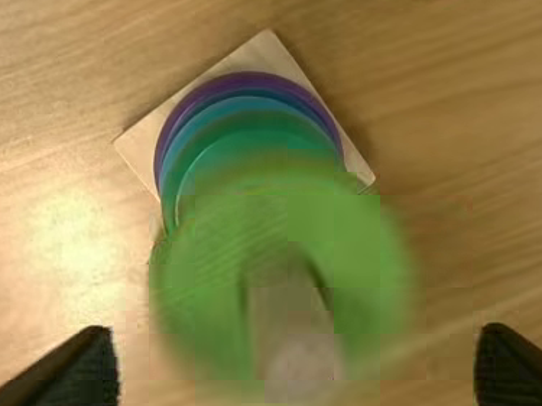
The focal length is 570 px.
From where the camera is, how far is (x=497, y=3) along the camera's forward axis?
25.8 cm

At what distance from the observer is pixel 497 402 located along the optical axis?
71 millimetres

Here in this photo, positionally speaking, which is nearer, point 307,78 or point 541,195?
point 307,78

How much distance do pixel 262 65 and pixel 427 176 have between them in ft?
0.333

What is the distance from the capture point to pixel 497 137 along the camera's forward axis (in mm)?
276

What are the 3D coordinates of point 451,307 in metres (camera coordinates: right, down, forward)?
(0.096, 0.055, 0.299)

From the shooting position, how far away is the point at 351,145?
25.2 cm

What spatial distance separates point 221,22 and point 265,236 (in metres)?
0.162

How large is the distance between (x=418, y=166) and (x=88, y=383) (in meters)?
0.229

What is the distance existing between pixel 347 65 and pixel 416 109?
40 mm

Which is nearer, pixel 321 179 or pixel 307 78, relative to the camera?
pixel 321 179

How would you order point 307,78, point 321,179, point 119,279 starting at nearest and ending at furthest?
point 321,179
point 307,78
point 119,279

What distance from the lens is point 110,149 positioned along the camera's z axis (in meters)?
0.260

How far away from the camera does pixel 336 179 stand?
4.49 inches

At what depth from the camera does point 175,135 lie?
0.684 feet

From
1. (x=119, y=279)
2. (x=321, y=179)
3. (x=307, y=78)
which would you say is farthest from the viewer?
(x=119, y=279)

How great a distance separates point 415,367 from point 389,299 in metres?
0.206

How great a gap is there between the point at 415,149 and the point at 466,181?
0.032 meters

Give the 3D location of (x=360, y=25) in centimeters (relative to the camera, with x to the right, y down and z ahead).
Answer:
(4.1, -8.2, 25.5)

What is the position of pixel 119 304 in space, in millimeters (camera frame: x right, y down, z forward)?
(-73, 49, 280)

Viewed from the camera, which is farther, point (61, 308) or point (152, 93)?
point (61, 308)

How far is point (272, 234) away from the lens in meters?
0.114

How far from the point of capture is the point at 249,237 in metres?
0.114
